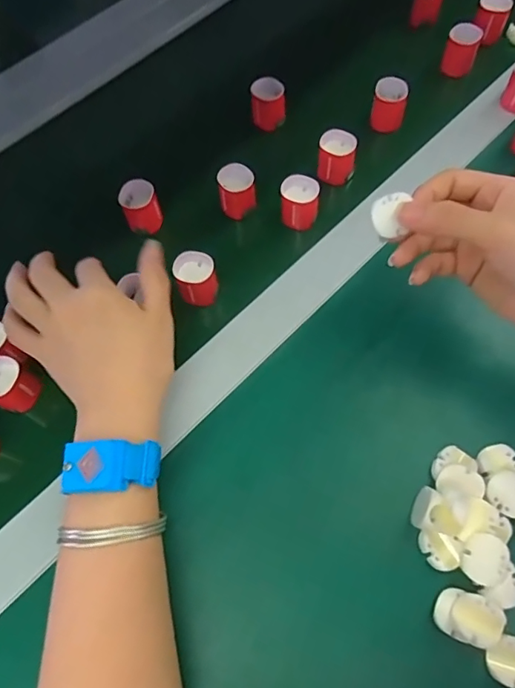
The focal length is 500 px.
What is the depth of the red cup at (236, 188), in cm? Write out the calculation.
Opposite edges: (232, 162), (240, 220)
True size ≈ 4.9 cm
Apparent size = √((240 − 232)² + (220 − 162)²) = 59 px
Depth = focal length × true size / apparent size = 500 × 4.9 / 59 = 41.5 cm
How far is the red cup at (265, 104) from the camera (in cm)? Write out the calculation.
Opposite edges: (266, 76), (270, 132)
True size ≈ 5.2 cm
Apparent size = √((270 − 266)² + (132 − 76)²) = 56 px
Depth = focal length × true size / apparent size = 500 × 5.2 / 56 = 46.4 cm
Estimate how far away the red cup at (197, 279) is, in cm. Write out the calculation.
Opposite edges: (195, 251), (196, 306)
True size ≈ 4.3 cm
Apparent size = √((196 − 195)² + (306 − 251)²) = 55 px
Depth = focal length × true size / apparent size = 500 × 4.3 / 55 = 39.1 cm
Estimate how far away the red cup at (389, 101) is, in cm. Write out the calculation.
Opposite edges: (393, 76), (383, 133)
True size ≈ 5.3 cm
Apparent size = √((393 − 383)² + (133 − 76)²) = 58 px
Depth = focal length × true size / apparent size = 500 × 5.3 / 58 = 45.7 cm
